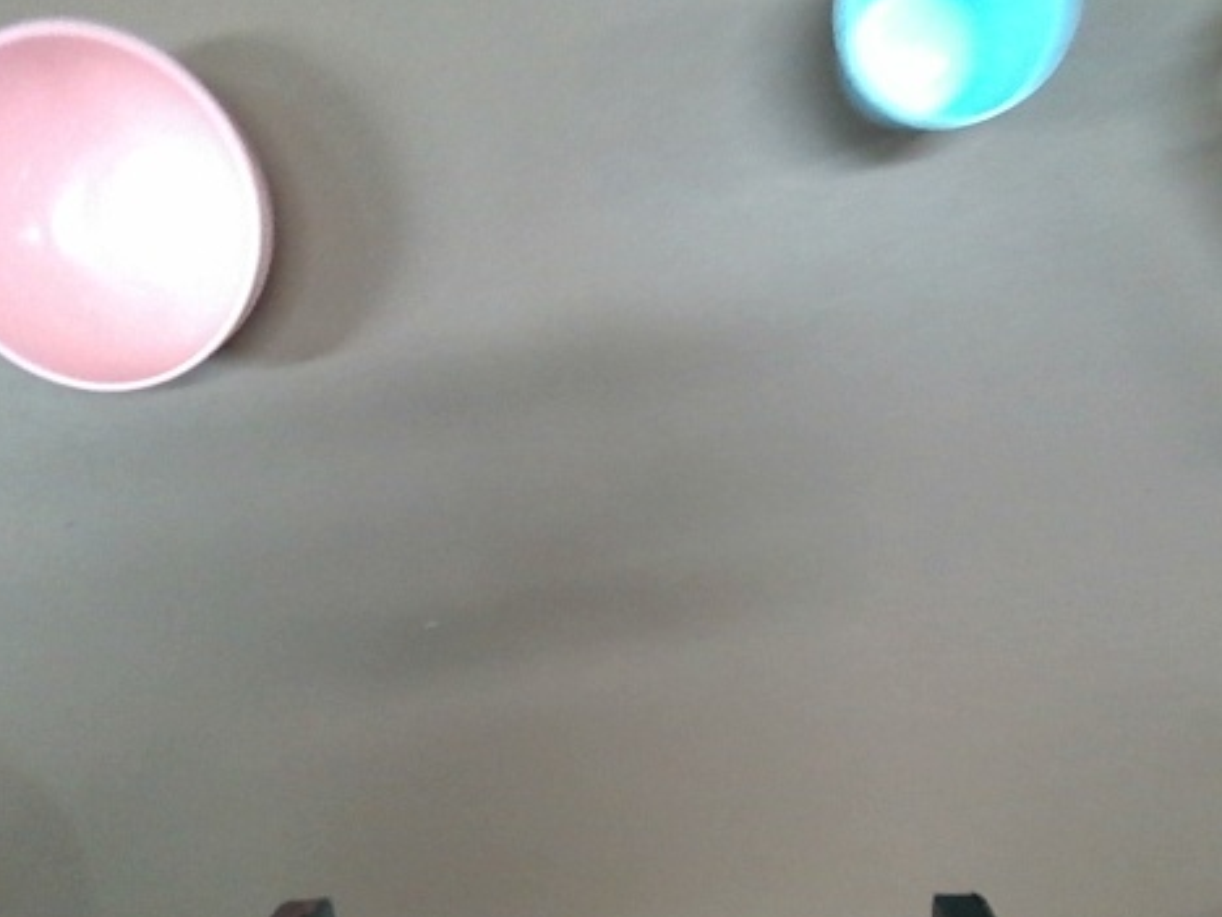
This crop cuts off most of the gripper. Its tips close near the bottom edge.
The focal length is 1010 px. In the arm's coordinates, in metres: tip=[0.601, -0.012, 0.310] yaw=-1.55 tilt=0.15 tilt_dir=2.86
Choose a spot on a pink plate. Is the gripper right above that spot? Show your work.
Pink plate: at (87, 192)
Spot straight below the gripper: (705, 497)
Gap right in the image: about -0.258 m
Gap up in the image: about 0.137 m
Image right, in the arm's axes = (cos(yaw), sin(yaw)) = (cos(-1.55), sin(-1.55)) = (0.021, -1.000)
Image up, in the arm's axes = (-sin(yaw), cos(yaw)) = (1.000, 0.021)
Move = gap right * image right + gap up * image up = -0.258 * (0.021, -1.000) + 0.137 * (1.000, 0.021) = (0.132, 0.261) m
Target = tip + move = (0.601, -0.012) + (0.132, 0.261) = (0.733, 0.249) m
Distance to move = sqrt(0.132^2 + 0.261^2) = 0.292 m
Lined up (within 0.02 m)? 0.292 >= 0.02, so no
